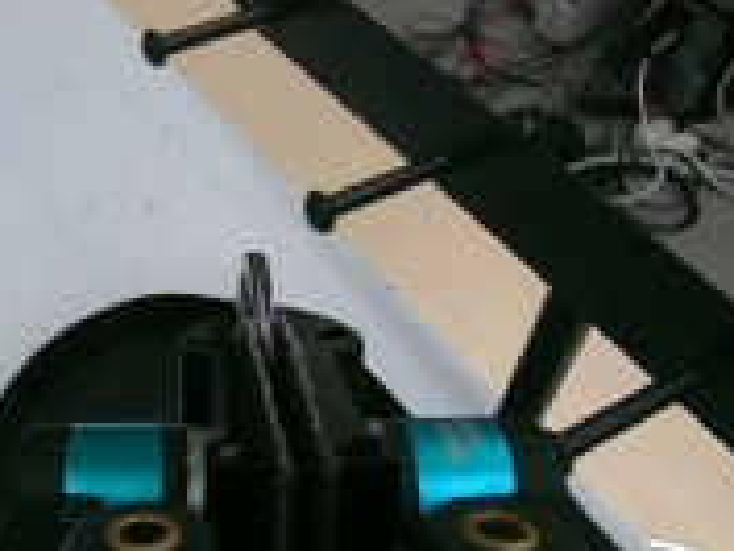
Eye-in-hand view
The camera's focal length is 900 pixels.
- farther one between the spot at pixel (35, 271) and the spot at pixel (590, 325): The spot at pixel (35, 271)
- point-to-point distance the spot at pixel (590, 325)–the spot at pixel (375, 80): 7.5 cm
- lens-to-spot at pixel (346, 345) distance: 10.0 cm
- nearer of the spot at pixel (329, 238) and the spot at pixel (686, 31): The spot at pixel (329, 238)
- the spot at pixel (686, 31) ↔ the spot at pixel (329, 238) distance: 127.3 cm
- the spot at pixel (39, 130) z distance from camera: 46.0 cm
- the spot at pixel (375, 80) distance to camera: 22.3 cm
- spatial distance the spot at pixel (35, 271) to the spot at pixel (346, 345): 33.4 cm
